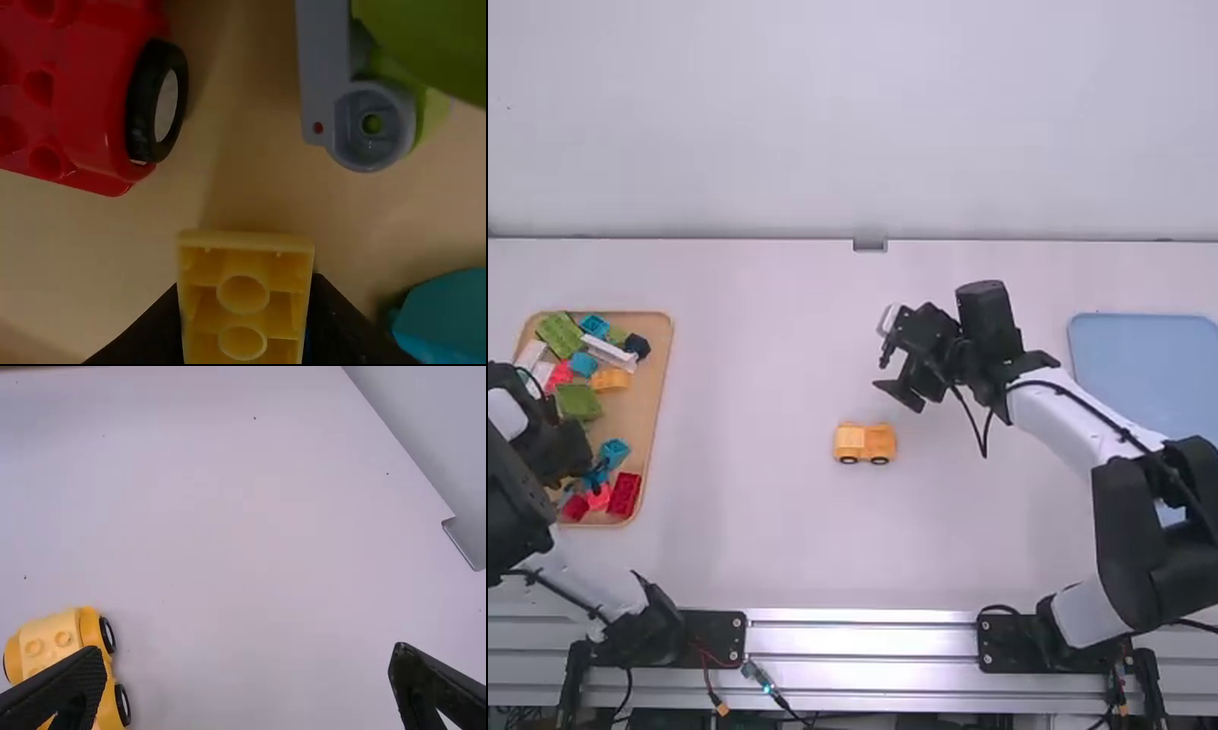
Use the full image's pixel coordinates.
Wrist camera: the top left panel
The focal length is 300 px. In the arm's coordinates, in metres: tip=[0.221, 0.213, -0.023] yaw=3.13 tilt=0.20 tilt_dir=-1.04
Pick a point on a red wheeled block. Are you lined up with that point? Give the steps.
Red wheeled block: pixel (83, 99)
Where the gripper would land: (251, 292)
Gap right in the picture ≈ -0.027 m
Gap up in the picture ≈ 0.060 m
Picture right, in the arm's axes = (cos(yaw), sin(yaw)) = (cos(3.13), sin(3.13)) = (-1.000, 0.012)
Picture up, in the arm's axes = (-sin(yaw), cos(yaw)) = (-0.012, -1.000)
Move = gap right · picture right + gap up · picture up = -0.027 · (-1.000, 0.012) + 0.060 · (-0.012, -1.000) = (0.026, -0.060) m
Goal = tip + move = (0.221, 0.213) + (0.026, -0.060) = (0.247, 0.153) m
Distance to move = √(0.026² + (-0.060)²) = 0.065 m
Lined up (within 0.02 m)? 0.065 ≥ 0.02, so no
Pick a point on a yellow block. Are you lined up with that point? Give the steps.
Yellow block: pixel (244, 300)
Where the gripper would land: (251, 292)
Gap right in the picture ≈ 0.000 m
Gap up in the picture ≈ 0.010 m (measured in the arm's xy plane; from this camera angle, the point appears below the landing spot)
Picture right, in the arm's axes = (cos(yaw), sin(yaw)) = (cos(3.13), sin(3.13)) = (-1.000, 0.012)
Picture up, in the arm's axes = (-sin(yaw), cos(yaw)) = (-0.012, -1.000)
Move = gap right · picture right + gap up · picture up = 0.000 · (-1.000, 0.012) + 0.010 · (-0.012, -1.000) = (0.000, -0.010) m
Goal = tip + move = (0.221, 0.213) + (0.000, -0.010) = (0.221, 0.203) m
Distance to move = √(0.000² + (-0.010)²) = 0.010 m
Lined up (within 0.02 m)? 0.010 < 0.02, so yes
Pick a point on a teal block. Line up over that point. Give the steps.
Teal block: pixel (444, 314)
Where the gripper would land: (251, 292)
Gap right in the picture ≈ 0.054 m
Gap up in the picture ≈ 0.003 m
Picture right, in the arm's axes = (cos(yaw), sin(yaw)) = (cos(3.13), sin(3.13)) = (-1.000, 0.012)
Picture up, in the arm's axes = (-sin(yaw), cos(yaw)) = (-0.012, -1.000)
Move = gap right · picture right + gap up · picture up = 0.054 · (-1.000, 0.012) + 0.003 · (-0.012, -1.000) = (-0.054, -0.002) m
Goal = tip + move = (0.221, 0.213) + (-0.054, -0.002) = (0.167, 0.211) m
Distance to move = √((-0.054)² + (-0.002)²) = 0.054 m
Lined up before moving (within 0.02 m)? 0.054 ≥ 0.02, so no
